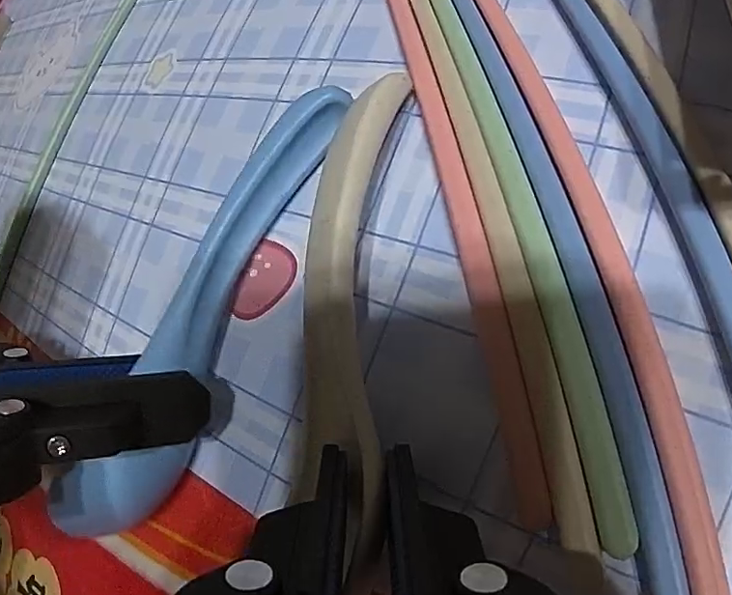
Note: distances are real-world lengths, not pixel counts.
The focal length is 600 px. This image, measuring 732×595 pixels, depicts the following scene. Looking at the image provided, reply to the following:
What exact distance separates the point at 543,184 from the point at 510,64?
3.6 cm

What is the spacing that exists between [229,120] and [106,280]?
74mm

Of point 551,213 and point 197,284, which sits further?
point 197,284

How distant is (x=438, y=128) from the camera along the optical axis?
0.143m

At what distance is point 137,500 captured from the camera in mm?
144

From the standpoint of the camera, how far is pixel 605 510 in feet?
0.331

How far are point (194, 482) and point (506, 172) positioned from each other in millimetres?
119

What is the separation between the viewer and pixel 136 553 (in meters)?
0.166

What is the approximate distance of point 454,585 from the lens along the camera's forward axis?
0.261 ft

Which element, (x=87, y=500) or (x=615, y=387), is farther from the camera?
(x=87, y=500)

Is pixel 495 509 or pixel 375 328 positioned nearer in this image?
pixel 495 509

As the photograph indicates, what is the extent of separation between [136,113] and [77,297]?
0.079 metres

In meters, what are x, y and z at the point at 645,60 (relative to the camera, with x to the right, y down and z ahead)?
(0.064, -0.055, 0.118)

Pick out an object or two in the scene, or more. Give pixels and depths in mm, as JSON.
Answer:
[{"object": "chopsticks", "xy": [521, 209], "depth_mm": 125}, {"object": "beige spoon", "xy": [333, 247], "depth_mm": 137}]

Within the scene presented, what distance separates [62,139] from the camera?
255 millimetres

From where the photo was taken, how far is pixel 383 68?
16.2 centimetres

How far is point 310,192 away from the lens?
0.537 feet

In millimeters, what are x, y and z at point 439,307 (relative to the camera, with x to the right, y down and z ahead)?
(17, 2, 135)
